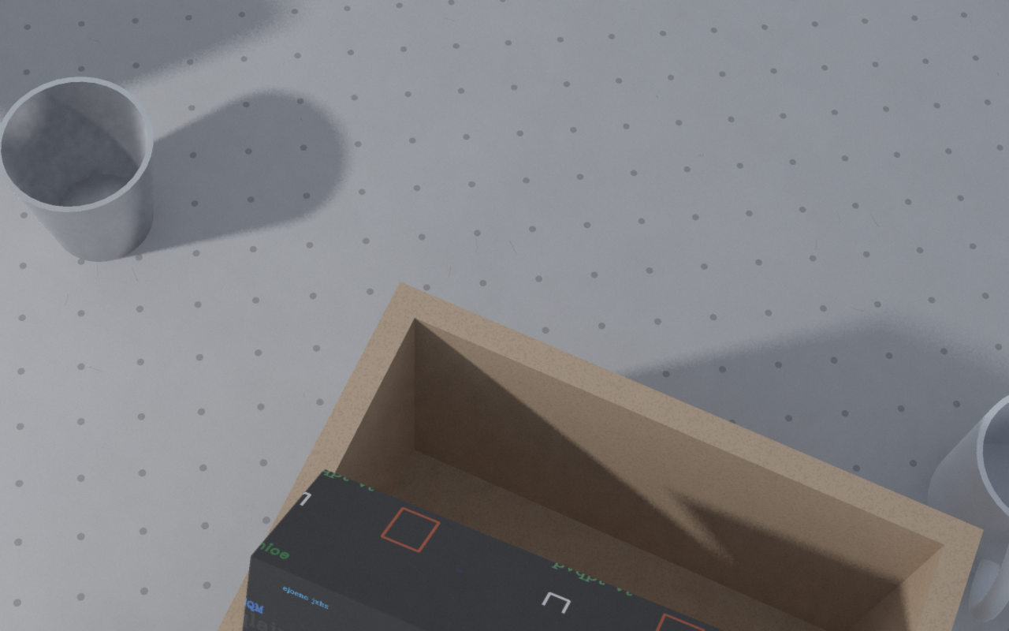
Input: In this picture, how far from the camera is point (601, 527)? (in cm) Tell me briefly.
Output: Roughly 79.0cm from the viewpoint.
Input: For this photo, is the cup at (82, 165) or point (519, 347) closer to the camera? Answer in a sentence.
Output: That's point (519, 347).
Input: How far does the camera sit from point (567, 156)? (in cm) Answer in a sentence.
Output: The depth is 88.9cm.
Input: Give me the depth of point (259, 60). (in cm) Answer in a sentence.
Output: It's roughly 90.4cm from the lens.
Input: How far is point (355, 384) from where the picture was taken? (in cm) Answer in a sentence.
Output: Point (355, 384) sits about 64.3cm away.
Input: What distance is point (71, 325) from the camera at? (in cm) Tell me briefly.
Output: 83.0cm, roughly.
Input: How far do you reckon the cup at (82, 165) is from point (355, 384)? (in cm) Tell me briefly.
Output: roughly 29.1cm
